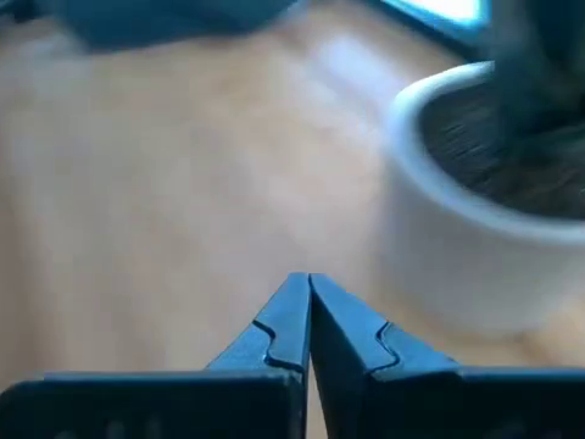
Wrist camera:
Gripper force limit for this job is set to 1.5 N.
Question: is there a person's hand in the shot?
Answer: No, none visible.

Question: What's the z-distance of the point at (100, 277) from the camera, in cm?
Answer: 21.1

Question: Between the point at (560, 338) and the white plant pot at pixel (512, 232), what's the distance, in cm?
Answer: 8.5

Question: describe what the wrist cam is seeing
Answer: A blurry view of a light wooden surface with a white pot of dark soil on the right, a dark bluish object at the top left, and dark gripper fingers at the bottom.

Question: Work out how far the white plant pot at pixel (512, 232) is from the camera's viewpoint. [cm]
Answer: 12.7

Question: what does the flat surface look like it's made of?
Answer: Light wood

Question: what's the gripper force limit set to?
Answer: The gripper force limit is 1.5 N.

Question: Which is more close to camera, the point at (560, 338) or the point at (350, 205)?
Answer: point at (560, 338)

